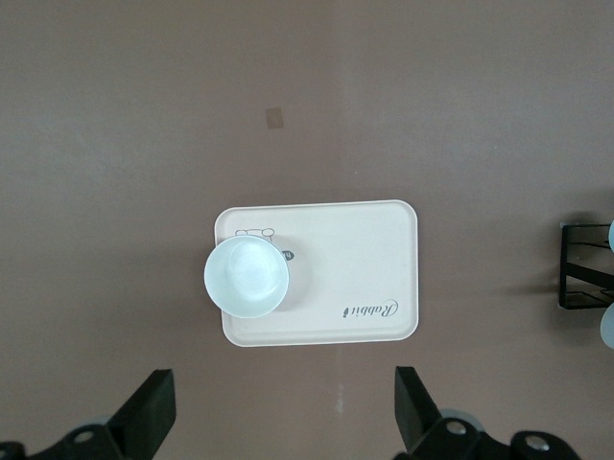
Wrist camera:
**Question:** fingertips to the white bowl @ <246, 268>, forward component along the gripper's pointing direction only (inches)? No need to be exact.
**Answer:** 16 in

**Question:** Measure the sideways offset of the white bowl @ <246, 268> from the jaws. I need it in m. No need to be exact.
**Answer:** 0.09 m to the left

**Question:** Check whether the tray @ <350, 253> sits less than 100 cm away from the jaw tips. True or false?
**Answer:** true

